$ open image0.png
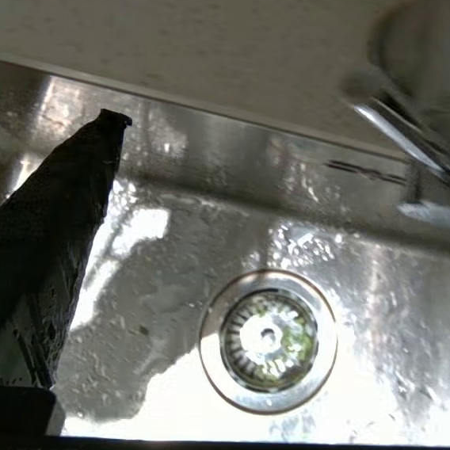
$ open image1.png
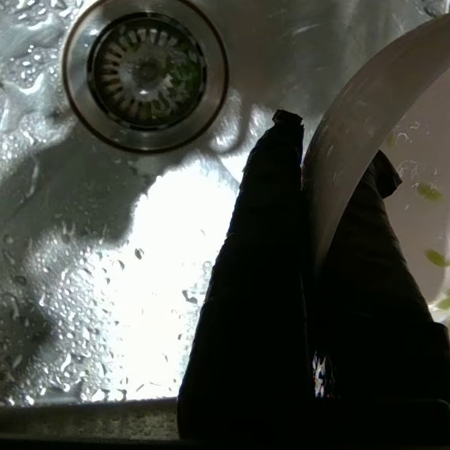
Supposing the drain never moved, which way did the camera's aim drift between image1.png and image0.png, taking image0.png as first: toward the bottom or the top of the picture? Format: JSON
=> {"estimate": "the bottom"}
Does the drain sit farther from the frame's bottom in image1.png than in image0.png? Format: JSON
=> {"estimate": "yes"}
